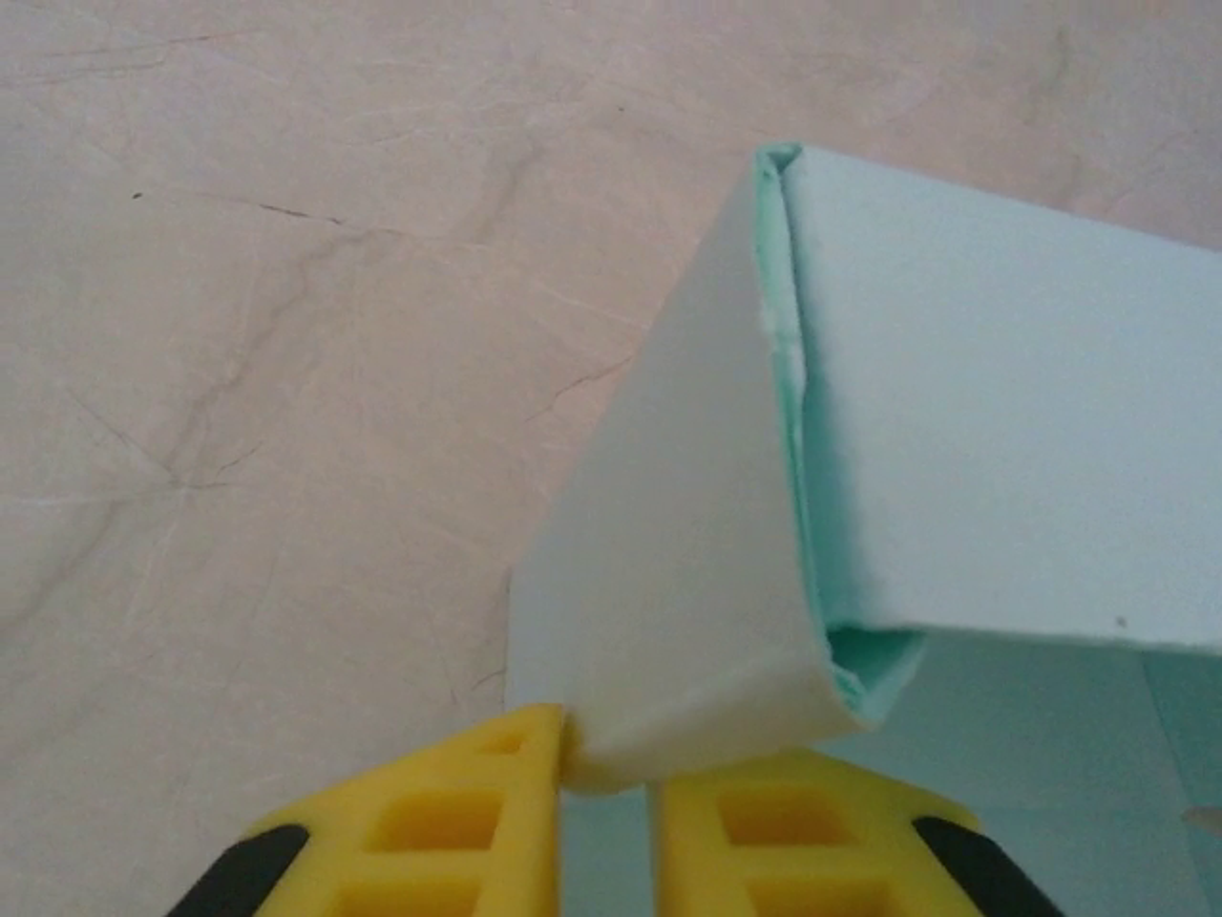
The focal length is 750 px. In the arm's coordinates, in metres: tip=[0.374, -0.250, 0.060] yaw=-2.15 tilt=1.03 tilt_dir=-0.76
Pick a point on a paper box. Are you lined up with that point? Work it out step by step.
Paper box: at (993, 421)
Going straight down, the gripper lands at: (606, 744)
Error right in the image: about 0.014 m
Error up in the image: about 0.014 m
Image right, in the arm's axes = (cos(yaw), sin(yaw)) = (cos(-2.15), sin(-2.15)) = (-0.547, -0.837)
Image up, in the arm's axes = (-sin(yaw), cos(yaw)) = (0.837, -0.547)
Move = error right * image right + error up * image up = 0.014 * (-0.547, -0.837) + 0.014 * (0.837, -0.547) = (0.004, -0.019) m
Target = tip + move = (0.374, -0.250) + (0.004, -0.019) = (0.378, -0.269) m
Distance to move = sqrt(0.004^2 + (-0.019)^2) = 0.019 m
Lined up (within 0.02 m)? 0.019 < 0.02, so yes
